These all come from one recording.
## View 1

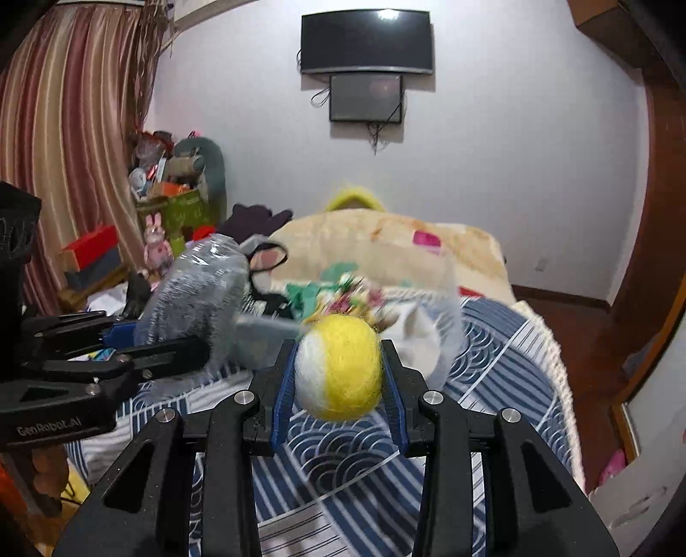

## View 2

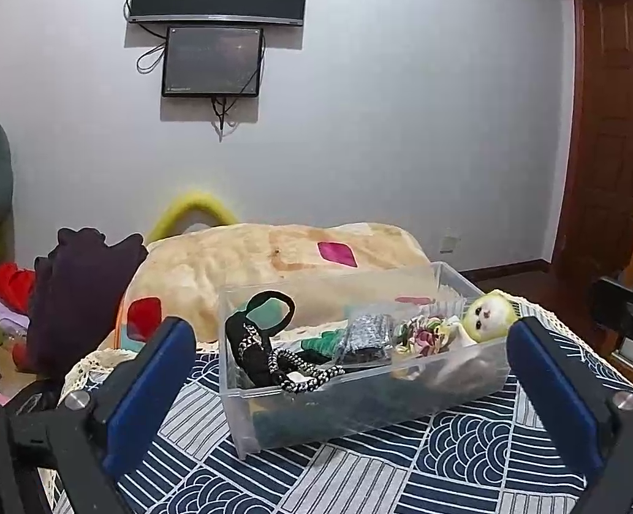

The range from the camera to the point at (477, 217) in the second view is 1.976 m.
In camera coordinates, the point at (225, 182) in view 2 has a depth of 1.550 m.
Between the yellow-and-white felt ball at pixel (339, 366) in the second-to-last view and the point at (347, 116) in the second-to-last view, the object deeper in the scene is the point at (347, 116) in the second-to-last view.
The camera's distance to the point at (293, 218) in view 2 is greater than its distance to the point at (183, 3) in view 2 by 0.523 m.
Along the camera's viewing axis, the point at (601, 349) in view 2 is 1.244 m out.
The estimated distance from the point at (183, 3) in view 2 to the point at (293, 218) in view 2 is 1.050 m.
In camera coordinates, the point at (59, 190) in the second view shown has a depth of 1.346 m.
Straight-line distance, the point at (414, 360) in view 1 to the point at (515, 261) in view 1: 1.684 m.
